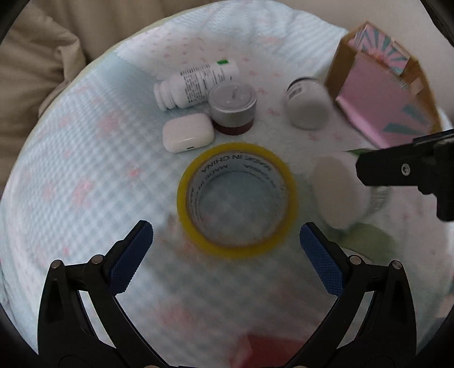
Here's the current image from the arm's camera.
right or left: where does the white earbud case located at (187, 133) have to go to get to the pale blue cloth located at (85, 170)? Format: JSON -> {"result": "left"}
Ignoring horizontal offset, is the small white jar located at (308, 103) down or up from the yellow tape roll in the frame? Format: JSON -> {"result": "up"}
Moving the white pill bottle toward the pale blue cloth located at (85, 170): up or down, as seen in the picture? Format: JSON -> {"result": "down"}
